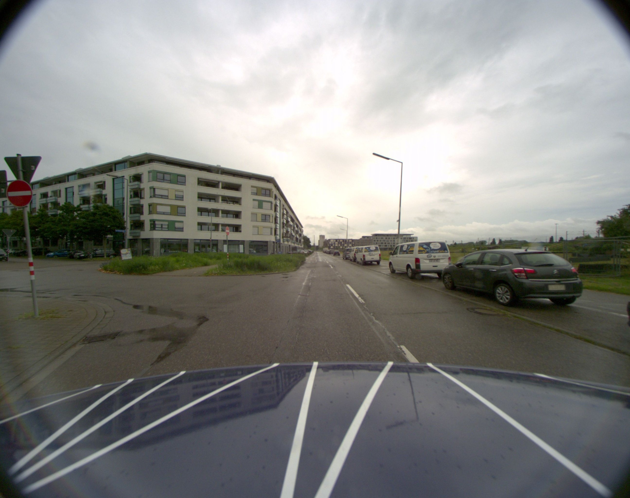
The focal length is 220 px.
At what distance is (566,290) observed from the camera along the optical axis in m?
5.34

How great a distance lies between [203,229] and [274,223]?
1521cm

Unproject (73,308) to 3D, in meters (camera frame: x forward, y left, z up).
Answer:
(6.44, 7.07, -1.65)

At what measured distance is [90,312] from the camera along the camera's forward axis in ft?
20.2

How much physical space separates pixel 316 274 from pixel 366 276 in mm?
3344

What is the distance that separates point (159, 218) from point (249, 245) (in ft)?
53.2

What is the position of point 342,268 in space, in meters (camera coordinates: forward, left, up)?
(19.82, -2.34, -1.55)

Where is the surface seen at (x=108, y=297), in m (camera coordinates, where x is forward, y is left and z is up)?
(7.86, 7.38, -1.65)

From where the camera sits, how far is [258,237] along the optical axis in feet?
156

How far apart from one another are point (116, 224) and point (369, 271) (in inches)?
1481

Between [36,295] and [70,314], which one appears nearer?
[70,314]

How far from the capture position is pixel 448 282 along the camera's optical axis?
27.5 feet

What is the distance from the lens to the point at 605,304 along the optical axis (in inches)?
257

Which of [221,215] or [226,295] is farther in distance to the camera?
[221,215]

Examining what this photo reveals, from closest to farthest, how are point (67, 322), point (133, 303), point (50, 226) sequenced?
point (67, 322)
point (133, 303)
point (50, 226)

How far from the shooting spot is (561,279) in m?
5.33

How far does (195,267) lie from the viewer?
706 inches

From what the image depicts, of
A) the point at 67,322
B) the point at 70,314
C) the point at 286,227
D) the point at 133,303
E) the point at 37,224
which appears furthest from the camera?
the point at 286,227

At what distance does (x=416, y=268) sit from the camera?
10.9 metres

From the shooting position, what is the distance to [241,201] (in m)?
46.6

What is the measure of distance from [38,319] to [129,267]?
959cm

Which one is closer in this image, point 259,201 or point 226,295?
point 226,295

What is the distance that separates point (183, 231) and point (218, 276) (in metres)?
32.9
